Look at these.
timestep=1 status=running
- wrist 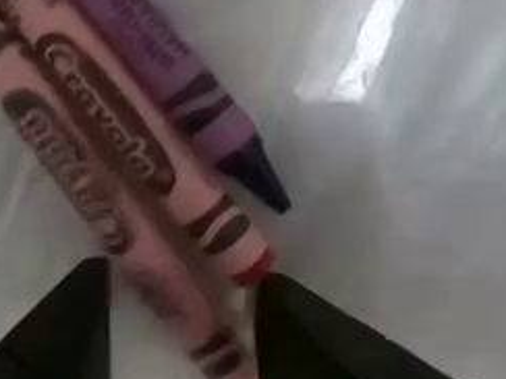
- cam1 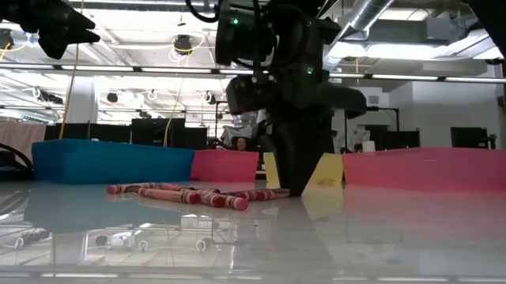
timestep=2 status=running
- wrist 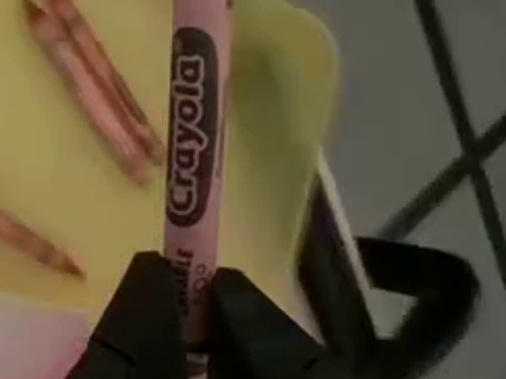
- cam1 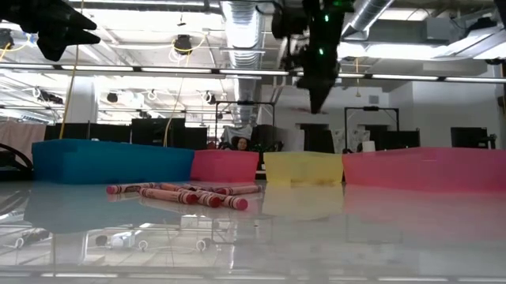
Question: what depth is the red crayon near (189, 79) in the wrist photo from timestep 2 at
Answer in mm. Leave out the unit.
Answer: 94

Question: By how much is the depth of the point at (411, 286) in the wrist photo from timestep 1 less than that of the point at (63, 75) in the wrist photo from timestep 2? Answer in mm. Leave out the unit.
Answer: 124

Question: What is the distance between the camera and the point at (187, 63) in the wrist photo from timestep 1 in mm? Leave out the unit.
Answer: 99

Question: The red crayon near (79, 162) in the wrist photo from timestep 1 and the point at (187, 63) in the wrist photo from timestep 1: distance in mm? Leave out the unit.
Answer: 22

